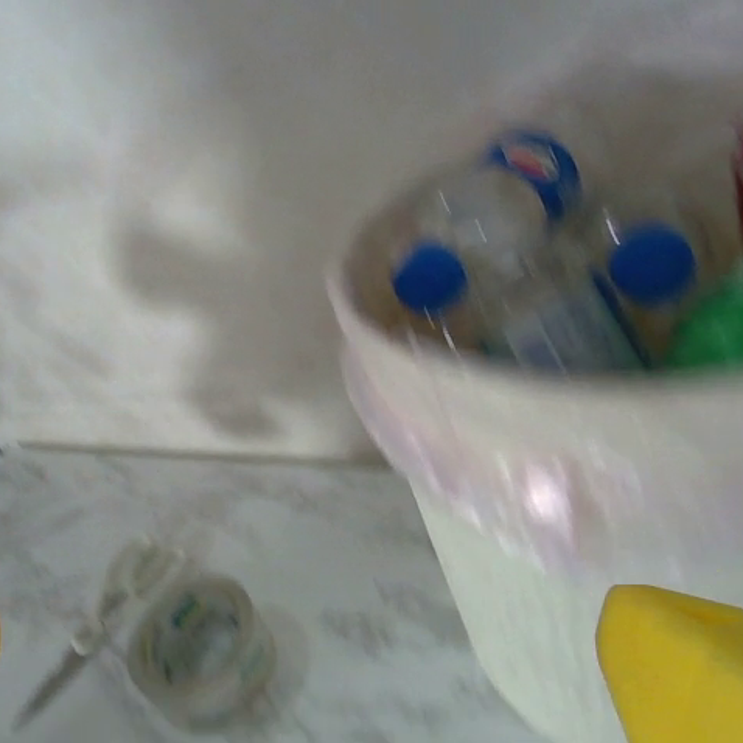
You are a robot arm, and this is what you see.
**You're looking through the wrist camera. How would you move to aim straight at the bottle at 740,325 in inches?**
right: 5.6 in, up: 0.2 in

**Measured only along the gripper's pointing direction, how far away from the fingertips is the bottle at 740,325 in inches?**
4.6 in

